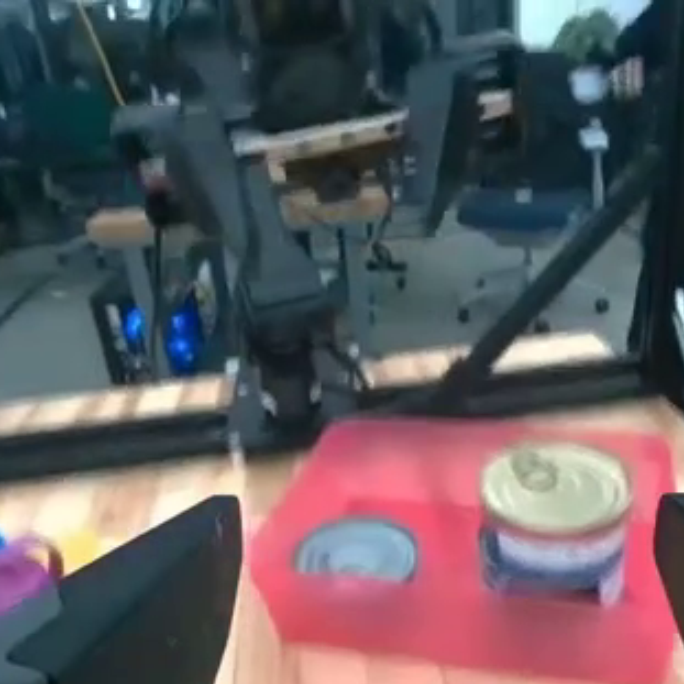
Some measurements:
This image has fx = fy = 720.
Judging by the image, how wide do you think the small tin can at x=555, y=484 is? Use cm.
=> 7.2 cm
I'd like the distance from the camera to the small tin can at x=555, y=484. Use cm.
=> 39.8 cm
